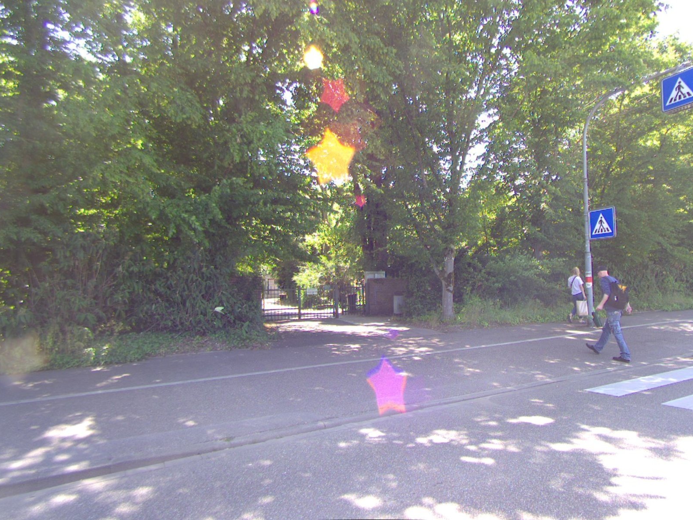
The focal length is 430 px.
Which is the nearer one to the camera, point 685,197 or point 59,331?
point 59,331

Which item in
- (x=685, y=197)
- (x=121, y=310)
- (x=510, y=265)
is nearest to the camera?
(x=121, y=310)

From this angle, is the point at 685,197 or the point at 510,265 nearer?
the point at 510,265

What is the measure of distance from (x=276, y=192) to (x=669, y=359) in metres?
8.32

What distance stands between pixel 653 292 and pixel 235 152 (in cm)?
1657

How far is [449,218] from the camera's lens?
12.1 metres

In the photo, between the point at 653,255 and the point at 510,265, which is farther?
the point at 653,255

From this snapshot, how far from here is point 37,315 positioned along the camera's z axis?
8.72 metres

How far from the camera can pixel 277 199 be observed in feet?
32.5

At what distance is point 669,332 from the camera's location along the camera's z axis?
9846 mm

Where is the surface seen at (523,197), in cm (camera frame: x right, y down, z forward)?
(608, -207, 1426)

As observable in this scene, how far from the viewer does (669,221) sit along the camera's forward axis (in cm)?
1939

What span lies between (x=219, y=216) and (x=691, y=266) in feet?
71.4

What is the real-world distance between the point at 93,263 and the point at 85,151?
2.15 m

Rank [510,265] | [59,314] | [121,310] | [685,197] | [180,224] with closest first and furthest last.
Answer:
[180,224] < [59,314] < [121,310] < [510,265] < [685,197]

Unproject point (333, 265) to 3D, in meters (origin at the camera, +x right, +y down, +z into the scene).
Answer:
(-0.81, 0.38, 28.00)

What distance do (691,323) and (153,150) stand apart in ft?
46.6

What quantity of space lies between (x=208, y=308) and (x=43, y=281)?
120 inches

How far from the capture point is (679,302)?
16.1 m

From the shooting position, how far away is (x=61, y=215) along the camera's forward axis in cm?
923

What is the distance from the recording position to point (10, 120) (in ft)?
29.1

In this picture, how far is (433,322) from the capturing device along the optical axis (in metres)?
11.9

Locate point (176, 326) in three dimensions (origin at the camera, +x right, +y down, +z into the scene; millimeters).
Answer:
(-3599, 1369, 9334)
